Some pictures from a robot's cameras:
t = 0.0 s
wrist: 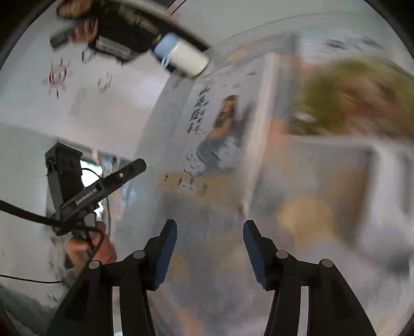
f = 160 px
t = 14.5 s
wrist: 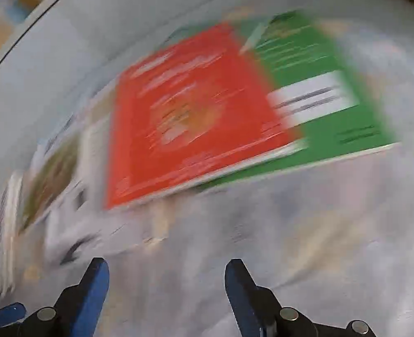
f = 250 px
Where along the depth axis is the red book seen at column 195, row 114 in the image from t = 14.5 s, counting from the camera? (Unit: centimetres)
Roughly 24.9 cm
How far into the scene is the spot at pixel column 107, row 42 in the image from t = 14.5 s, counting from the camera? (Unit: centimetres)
Roughly 42.4 cm
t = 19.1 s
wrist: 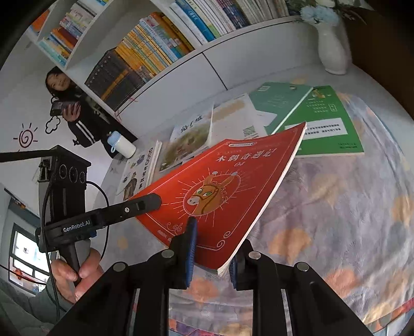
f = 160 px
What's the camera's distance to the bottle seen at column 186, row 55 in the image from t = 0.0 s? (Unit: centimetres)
Roughly 32.0 cm
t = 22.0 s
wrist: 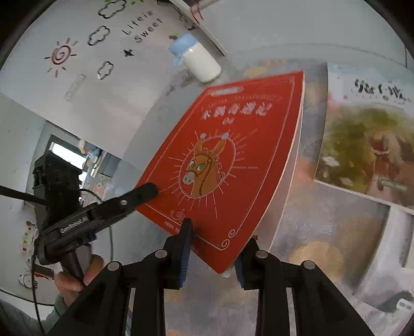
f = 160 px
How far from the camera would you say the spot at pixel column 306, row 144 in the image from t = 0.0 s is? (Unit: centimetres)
Roughly 13.8 cm
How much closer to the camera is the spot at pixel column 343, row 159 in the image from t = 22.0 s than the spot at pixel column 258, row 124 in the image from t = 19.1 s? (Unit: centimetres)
22.0 cm
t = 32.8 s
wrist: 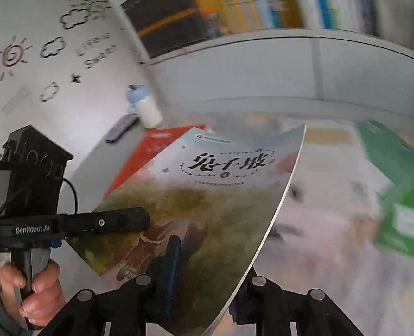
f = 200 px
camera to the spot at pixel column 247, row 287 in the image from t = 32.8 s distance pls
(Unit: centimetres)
Roughly 7.5 cm
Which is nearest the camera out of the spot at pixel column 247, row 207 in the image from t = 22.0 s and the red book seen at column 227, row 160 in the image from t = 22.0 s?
The spot at pixel column 247, row 207 in the image from t = 22.0 s
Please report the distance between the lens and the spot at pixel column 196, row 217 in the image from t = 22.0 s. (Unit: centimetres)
Roughly 12.0 cm
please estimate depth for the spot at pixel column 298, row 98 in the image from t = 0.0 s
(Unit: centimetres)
Roughly 15.3 cm
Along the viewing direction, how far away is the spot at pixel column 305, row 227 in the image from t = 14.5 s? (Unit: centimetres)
Roughly 15.9 cm
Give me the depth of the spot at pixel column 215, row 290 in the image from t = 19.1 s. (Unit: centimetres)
Roughly 19.6 cm
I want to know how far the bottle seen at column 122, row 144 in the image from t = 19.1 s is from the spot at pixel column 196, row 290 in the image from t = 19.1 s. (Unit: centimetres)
Roughly 64.8 cm
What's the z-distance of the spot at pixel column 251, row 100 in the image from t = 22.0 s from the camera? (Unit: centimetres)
Roughly 13.9 cm
